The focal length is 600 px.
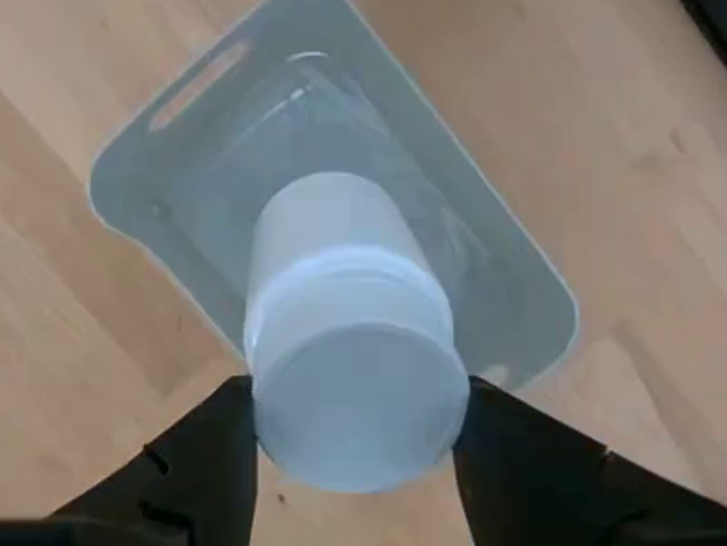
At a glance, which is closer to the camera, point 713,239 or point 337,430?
point 337,430

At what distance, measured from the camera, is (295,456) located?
101 mm

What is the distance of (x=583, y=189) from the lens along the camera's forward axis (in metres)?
0.35

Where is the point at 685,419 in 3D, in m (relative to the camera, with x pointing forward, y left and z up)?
(0.372, -0.189, -0.087)

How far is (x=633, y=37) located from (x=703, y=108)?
0.05 metres

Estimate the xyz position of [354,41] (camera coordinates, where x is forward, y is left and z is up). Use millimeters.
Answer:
(307, 6, 117)

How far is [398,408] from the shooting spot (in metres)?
0.10

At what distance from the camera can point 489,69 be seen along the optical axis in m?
0.33

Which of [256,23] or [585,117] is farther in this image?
[585,117]

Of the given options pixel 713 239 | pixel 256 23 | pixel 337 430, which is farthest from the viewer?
pixel 713 239

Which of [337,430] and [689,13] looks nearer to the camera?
[337,430]

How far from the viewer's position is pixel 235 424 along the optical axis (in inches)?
3.31

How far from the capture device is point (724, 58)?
34.2 cm

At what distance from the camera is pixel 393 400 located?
0.332 ft

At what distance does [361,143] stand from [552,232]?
0.388 ft

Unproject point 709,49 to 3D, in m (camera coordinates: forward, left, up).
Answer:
(0.342, -0.181, 0.118)

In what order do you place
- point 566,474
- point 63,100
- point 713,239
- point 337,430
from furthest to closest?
point 713,239 → point 63,100 → point 337,430 → point 566,474

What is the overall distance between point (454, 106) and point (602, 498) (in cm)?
29.4

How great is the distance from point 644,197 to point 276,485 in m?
0.27

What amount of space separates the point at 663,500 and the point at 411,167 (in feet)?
0.94

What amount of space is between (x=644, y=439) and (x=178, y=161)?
317 millimetres

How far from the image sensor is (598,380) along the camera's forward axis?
0.36 m

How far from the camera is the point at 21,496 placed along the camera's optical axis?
13.80 inches
